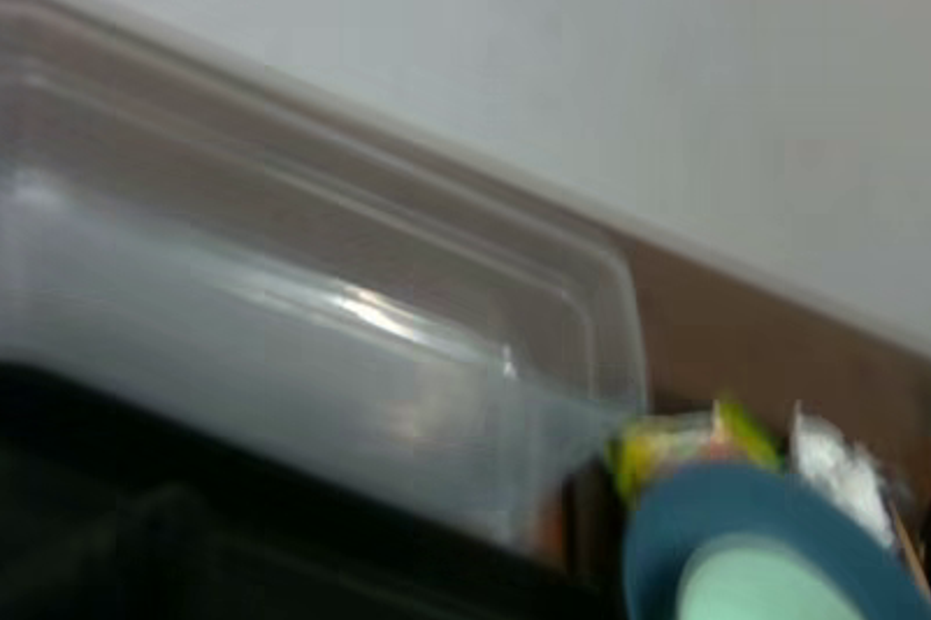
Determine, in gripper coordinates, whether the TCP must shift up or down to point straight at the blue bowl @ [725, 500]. down
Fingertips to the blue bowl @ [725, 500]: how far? 13.2 inches
